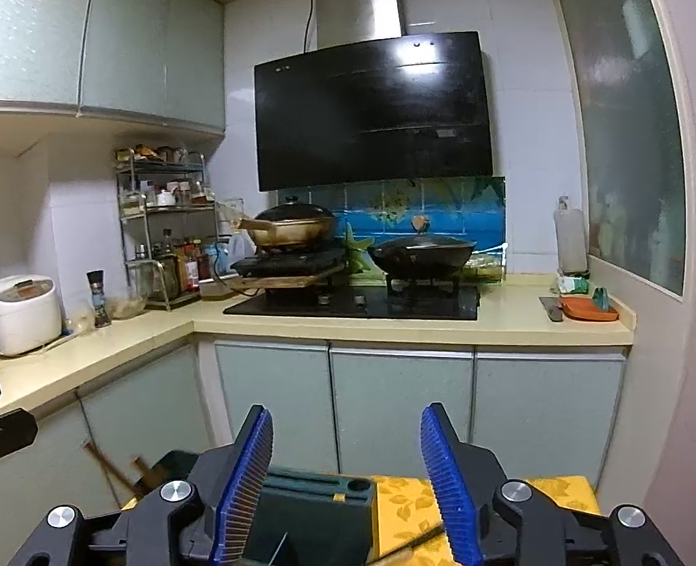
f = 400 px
**Question:** Where along the depth axis is the point at 640,356, counting from the camera?
**Answer:** It's roughly 0.689 m from the lens.

**Question:** From where this photo was taken, how far away is the point at 194,333?
**Answer:** Close to 1.135 m.

**Question:** How far does the camera sit from the point at 521,562?
**Answer:** Somewhere near 0.053 m.

**Question:** Relative to the point at 114,25, how far back does the point at 306,28 sit?
**Answer:** Roughly 0.449 m.

**Question:** Give me the range from the camera to the point at 108,488.
**Answer:** That's 0.764 m.

